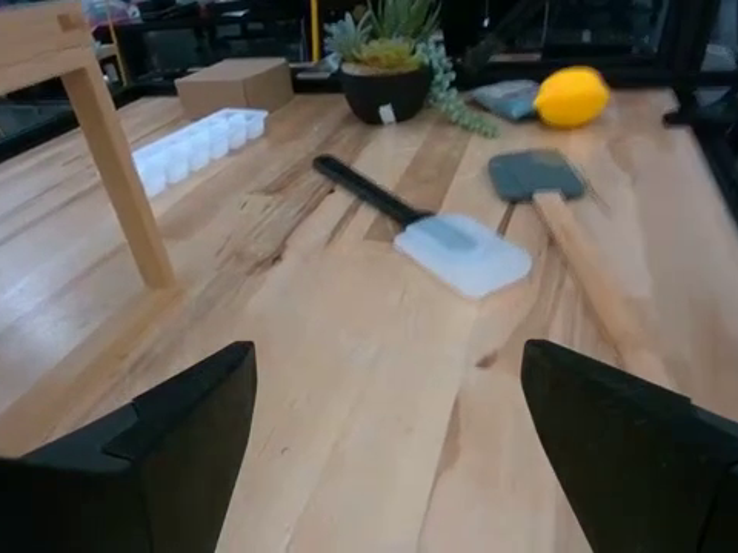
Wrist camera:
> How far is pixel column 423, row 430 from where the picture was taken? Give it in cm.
I'd estimate 21 cm.
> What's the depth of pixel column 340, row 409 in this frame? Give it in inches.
Roughly 9 in from the viewpoint.
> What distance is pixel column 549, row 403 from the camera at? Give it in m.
Roughly 0.09 m from the viewpoint.
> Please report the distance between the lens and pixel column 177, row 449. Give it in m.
Looks like 0.07 m.
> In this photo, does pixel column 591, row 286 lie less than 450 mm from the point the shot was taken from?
yes
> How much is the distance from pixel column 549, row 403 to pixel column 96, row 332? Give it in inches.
Roughly 11 in in a straight line.
